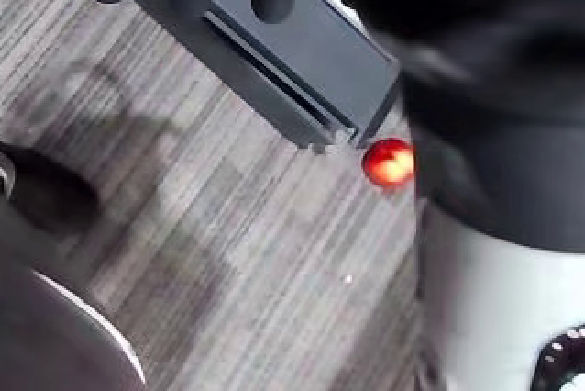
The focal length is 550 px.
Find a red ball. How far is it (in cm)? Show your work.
Pixel: (386, 164)
Endpoints: (387, 138), (387, 189)
Apparent span = 189 - 138 = 51 px
Physical span ≈ 6.0 cm
Depth = focal length · physical span / apparent span = 550 · 6.0 / 51 = 64.7 cm
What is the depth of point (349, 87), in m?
0.525
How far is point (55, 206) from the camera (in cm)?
56.8
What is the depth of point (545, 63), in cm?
6.2
